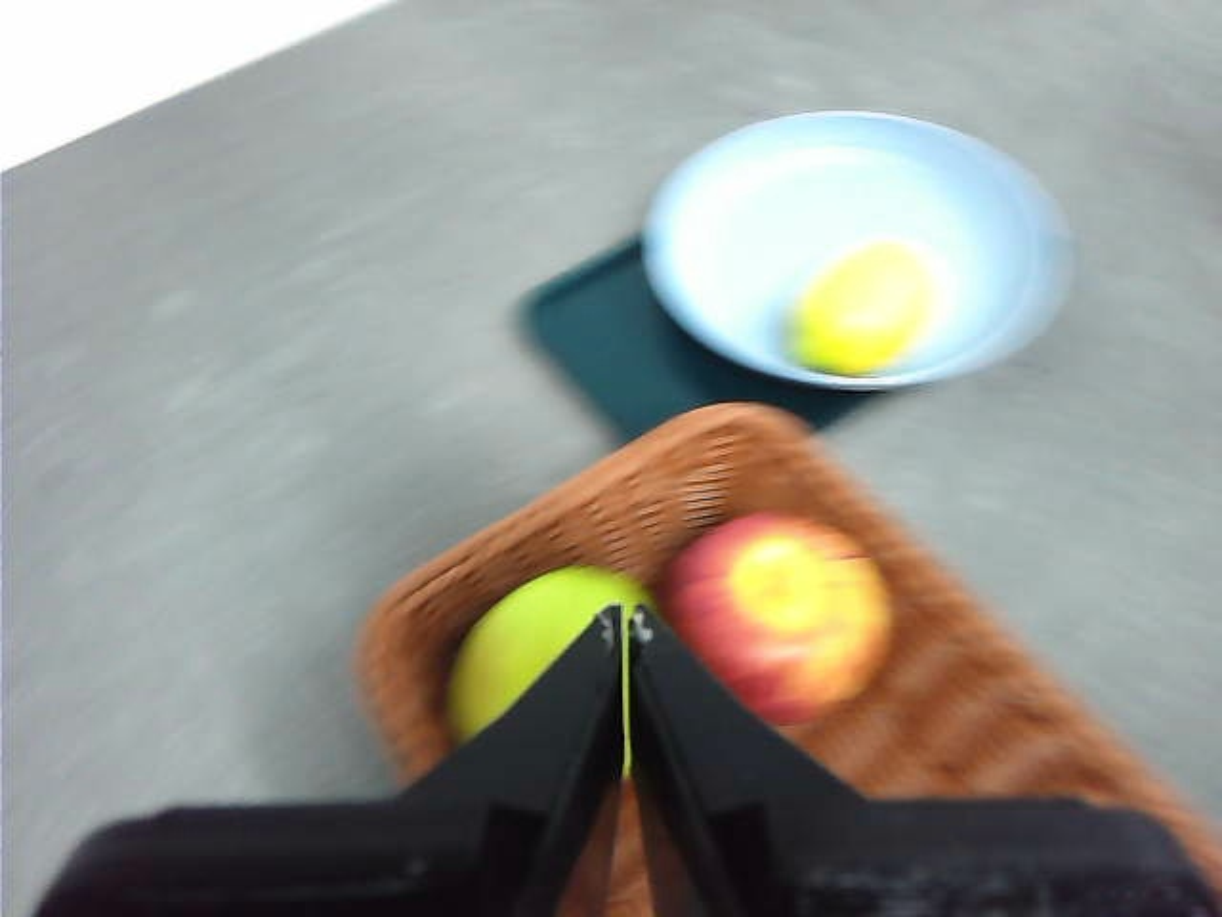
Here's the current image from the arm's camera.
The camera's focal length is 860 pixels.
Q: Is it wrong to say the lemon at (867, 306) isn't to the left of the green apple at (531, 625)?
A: no
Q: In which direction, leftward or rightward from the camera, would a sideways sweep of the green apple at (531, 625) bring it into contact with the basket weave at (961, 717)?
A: rightward
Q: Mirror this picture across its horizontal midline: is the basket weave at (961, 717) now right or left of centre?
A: right
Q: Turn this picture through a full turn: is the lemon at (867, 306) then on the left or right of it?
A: right
